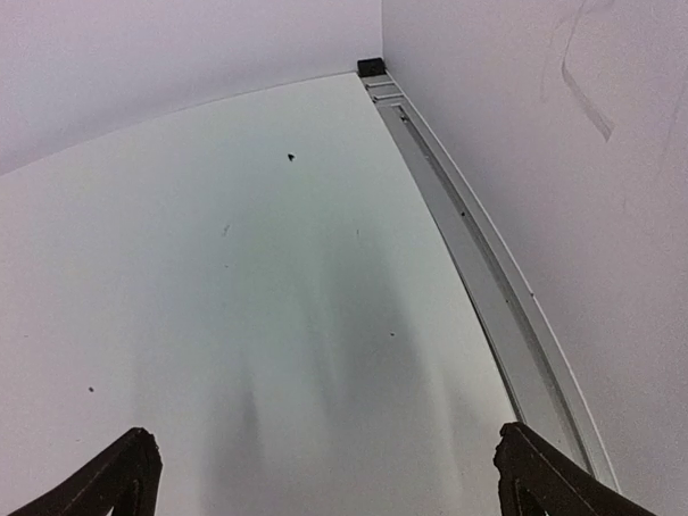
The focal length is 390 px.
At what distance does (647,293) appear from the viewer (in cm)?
13.1

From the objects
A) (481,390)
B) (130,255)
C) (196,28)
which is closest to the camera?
(481,390)

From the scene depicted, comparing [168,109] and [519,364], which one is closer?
[519,364]

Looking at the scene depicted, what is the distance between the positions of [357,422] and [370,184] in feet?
0.548

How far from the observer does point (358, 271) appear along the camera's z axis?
0.764ft

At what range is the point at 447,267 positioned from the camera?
23.0 cm

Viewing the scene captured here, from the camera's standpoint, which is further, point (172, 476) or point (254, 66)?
point (254, 66)

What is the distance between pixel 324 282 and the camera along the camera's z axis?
23.0 cm

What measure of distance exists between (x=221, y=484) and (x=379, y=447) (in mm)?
79

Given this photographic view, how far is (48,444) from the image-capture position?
16.7 cm

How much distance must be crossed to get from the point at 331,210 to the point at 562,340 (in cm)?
16.9

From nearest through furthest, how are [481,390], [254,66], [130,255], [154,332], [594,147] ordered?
[594,147] → [481,390] → [154,332] → [130,255] → [254,66]

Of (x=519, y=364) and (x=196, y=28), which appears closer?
(x=519, y=364)

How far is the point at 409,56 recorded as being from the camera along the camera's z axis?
331 mm

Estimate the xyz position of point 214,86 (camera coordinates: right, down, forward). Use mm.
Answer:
(-145, -193, 396)

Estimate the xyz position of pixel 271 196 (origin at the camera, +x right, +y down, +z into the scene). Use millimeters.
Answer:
(-53, -45, 278)

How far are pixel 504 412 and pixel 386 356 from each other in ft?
0.224

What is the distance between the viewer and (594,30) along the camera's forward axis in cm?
12.3

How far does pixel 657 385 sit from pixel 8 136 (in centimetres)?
63.3

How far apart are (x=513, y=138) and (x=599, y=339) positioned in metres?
0.124

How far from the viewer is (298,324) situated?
0.213 metres

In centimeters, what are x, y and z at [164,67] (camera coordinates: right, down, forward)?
(-19.4, -20.8, 36.1)

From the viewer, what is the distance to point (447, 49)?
0.258 meters
